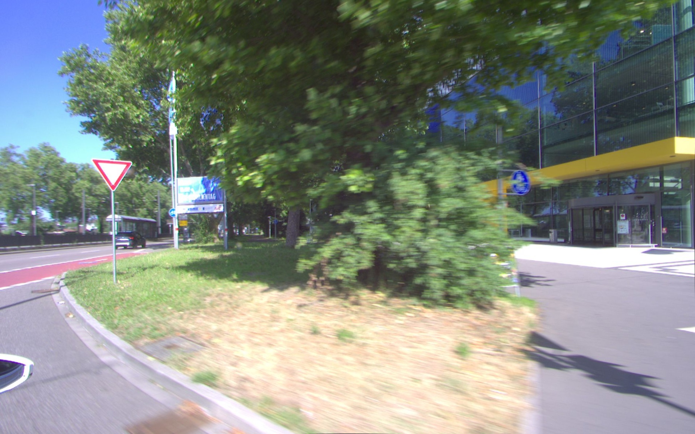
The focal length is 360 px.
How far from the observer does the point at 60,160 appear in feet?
228

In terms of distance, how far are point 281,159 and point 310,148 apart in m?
0.51

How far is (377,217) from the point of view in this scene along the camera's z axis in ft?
18.6

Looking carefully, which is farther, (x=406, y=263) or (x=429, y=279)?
(x=406, y=263)

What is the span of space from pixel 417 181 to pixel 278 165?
2.24m

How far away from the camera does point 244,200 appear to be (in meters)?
7.66

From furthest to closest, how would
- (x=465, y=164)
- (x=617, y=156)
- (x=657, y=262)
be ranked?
(x=617, y=156) → (x=657, y=262) → (x=465, y=164)

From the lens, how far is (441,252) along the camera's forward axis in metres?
5.42

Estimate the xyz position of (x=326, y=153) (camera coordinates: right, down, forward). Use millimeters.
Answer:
(-362, -1131, 5930)

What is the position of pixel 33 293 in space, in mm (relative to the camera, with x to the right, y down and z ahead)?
(-7610, 1637, 8611)

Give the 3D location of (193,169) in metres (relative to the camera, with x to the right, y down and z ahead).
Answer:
(-16.12, -5.44, 37.14)

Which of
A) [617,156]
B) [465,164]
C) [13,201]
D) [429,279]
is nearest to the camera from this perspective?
[429,279]

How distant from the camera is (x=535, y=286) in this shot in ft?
34.5

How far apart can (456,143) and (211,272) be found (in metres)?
7.43

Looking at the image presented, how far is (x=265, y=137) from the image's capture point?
622 centimetres

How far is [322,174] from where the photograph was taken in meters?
6.01

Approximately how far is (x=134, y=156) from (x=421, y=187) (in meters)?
31.2

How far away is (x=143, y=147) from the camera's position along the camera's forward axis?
2848 centimetres

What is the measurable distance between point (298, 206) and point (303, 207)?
2.38ft

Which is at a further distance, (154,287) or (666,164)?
(666,164)

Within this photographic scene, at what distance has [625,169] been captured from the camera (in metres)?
20.5

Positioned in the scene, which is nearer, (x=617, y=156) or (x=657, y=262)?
(x=657, y=262)

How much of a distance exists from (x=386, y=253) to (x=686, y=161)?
21069mm
